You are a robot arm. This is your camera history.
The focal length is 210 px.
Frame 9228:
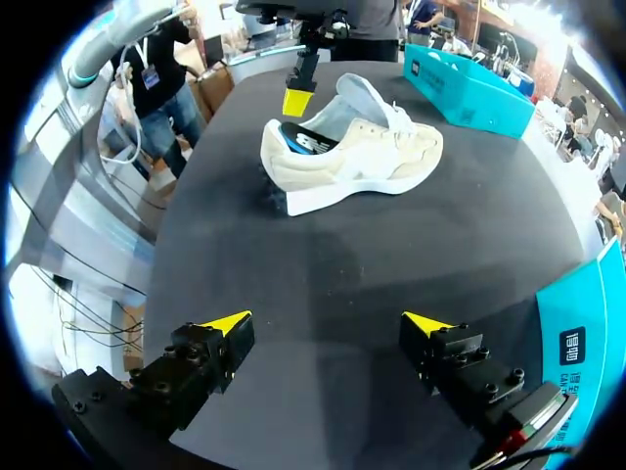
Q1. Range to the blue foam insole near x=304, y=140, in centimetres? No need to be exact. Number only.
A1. 23

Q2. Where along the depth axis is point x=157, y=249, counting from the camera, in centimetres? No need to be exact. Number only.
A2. 28

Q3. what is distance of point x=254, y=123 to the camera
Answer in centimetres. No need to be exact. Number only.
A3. 42

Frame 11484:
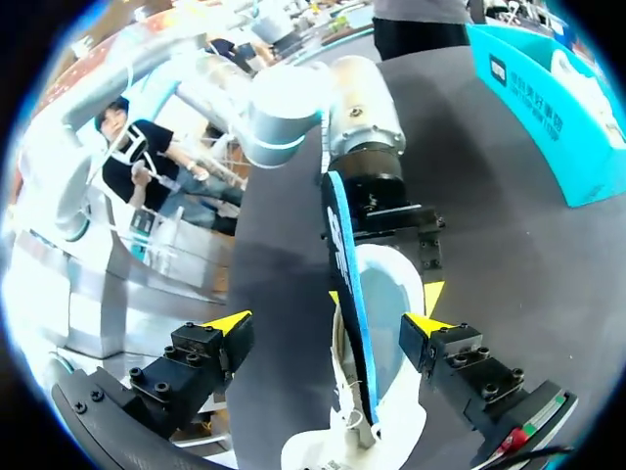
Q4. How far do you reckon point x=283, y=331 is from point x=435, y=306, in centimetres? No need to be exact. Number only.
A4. 23

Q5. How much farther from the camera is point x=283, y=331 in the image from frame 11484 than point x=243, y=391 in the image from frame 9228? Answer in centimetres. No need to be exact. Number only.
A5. 12

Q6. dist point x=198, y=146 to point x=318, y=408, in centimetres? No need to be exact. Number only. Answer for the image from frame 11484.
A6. 168

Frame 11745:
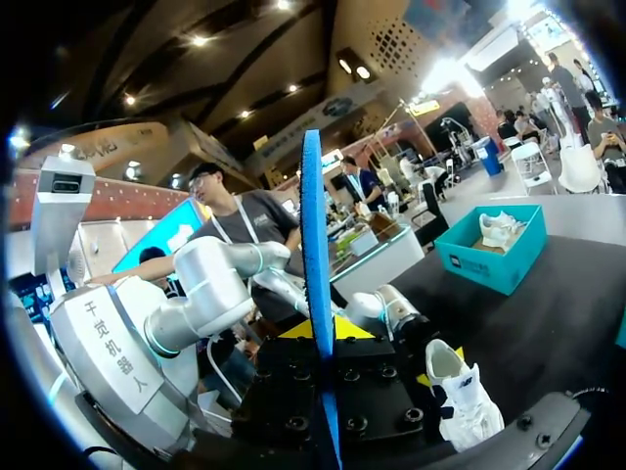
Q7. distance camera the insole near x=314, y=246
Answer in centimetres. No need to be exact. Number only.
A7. 7

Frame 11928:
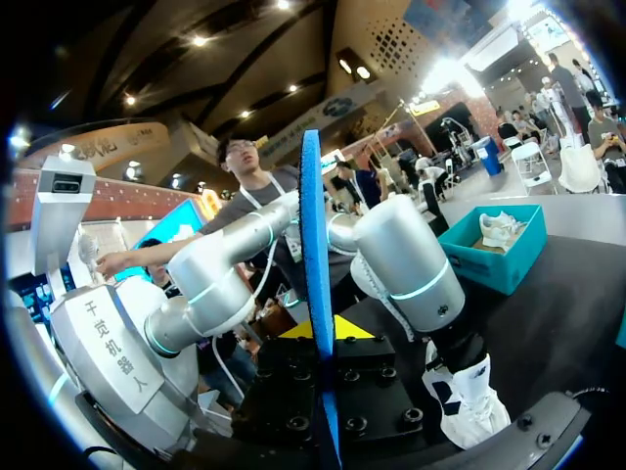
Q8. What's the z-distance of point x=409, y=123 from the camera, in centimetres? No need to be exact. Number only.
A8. 539

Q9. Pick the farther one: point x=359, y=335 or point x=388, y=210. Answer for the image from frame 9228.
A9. point x=388, y=210

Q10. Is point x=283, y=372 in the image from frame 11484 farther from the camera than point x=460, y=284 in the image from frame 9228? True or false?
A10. true

